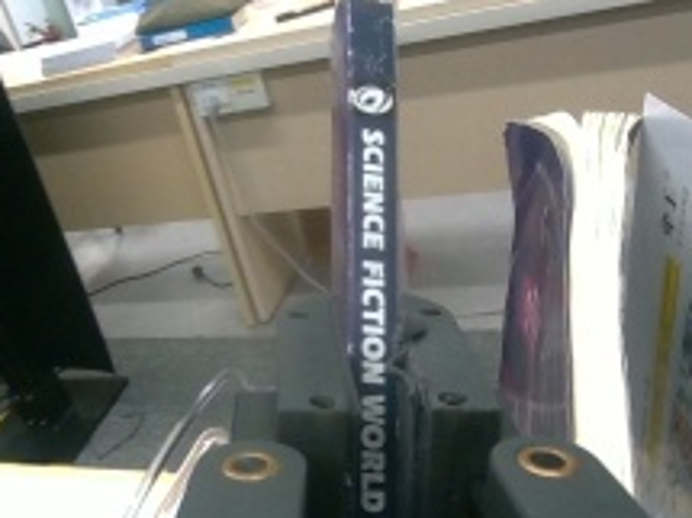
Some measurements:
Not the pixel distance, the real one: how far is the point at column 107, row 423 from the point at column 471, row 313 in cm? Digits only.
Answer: 93
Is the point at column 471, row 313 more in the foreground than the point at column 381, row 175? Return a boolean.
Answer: False
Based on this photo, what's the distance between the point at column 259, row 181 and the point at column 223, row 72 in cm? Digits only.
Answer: 28
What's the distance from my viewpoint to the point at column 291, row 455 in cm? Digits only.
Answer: 7
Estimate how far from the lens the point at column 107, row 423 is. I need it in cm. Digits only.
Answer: 164
